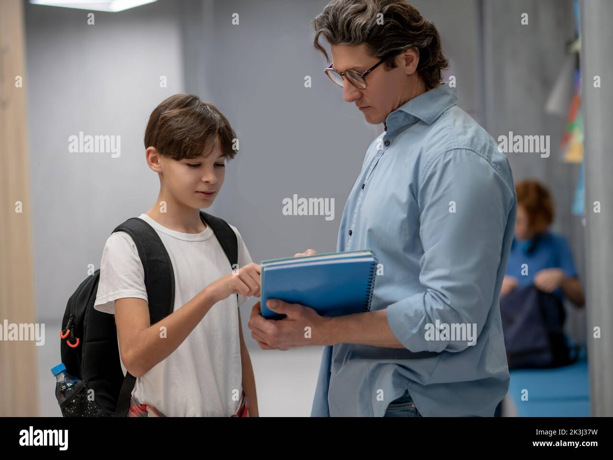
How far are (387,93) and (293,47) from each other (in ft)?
2.90

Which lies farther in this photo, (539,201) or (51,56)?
(539,201)

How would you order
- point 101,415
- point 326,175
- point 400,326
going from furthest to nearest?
point 326,175, point 101,415, point 400,326

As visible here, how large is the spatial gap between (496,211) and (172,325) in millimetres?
893

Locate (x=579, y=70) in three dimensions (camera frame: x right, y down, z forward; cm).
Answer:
(134, -78, 283)

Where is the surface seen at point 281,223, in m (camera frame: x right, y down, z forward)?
(-0.10, -0.02, 2.26)

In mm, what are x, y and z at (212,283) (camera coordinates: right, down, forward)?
(-258, 147, 1588)

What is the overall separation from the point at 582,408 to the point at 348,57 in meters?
2.13

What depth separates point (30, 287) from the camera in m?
2.31

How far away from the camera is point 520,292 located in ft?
9.87

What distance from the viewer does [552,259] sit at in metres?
3.00

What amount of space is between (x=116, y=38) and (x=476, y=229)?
1.65 m

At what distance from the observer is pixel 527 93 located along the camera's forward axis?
292 centimetres

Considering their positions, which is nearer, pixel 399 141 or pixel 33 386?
pixel 399 141

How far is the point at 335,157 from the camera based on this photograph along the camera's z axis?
7.41ft

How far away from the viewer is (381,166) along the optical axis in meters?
1.51

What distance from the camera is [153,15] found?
7.47 ft

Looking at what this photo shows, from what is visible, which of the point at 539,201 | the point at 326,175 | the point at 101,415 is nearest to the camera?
the point at 101,415

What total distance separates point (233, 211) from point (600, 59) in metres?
1.71

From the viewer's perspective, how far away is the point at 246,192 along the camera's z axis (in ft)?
7.42

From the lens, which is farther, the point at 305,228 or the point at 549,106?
the point at 549,106

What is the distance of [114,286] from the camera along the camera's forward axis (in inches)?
63.3

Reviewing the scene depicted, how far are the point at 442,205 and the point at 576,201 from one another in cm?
196
